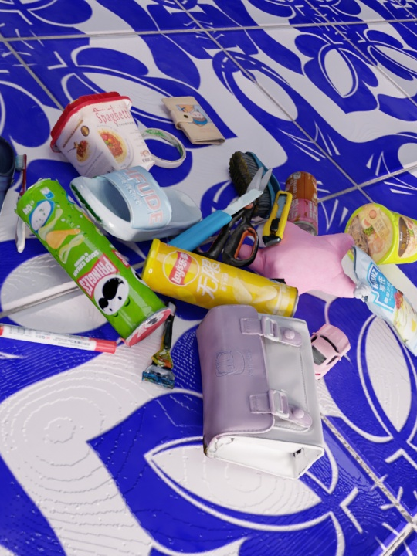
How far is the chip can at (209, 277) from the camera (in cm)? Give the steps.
Edges: (144, 262), (293, 314)
True size across the view ≈ 21.8 cm
Size in pixels = sqrt((293 - 144)^2 + (314 - 262)^2) = 158 px
Focal length ≈ 710 px
Depth = focal length * true size / size in pixels = 710 * 21.8 / 158 = 98.0 cm
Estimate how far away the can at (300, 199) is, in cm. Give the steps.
Edges: (305, 171), (310, 233)
True size across the view ≈ 10.8 cm
Size in pixels = sqrt((310 - 305)^2 + (233 - 171)^2) = 62 px
Depth = focal length * true size / size in pixels = 710 * 10.8 / 62 = 123.7 cm
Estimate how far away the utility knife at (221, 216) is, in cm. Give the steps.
Edges: (176, 248), (263, 192)
True size across the view ≈ 15.5 cm
Size in pixels = sqrt((263 - 176)^2 + (248 - 192)^2) = 103 px
Depth = focal length * true size / size in pixels = 710 * 15.5 / 103 = 106.8 cm
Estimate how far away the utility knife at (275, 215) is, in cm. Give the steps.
Edges: (285, 190), (268, 246)
True size across the view ≈ 9.2 cm
Size in pixels = sqrt((285 - 268)^2 + (246 - 190)^2) = 59 px
Depth = focal length * true size / size in pixels = 710 * 9.2 / 59 = 110.7 cm
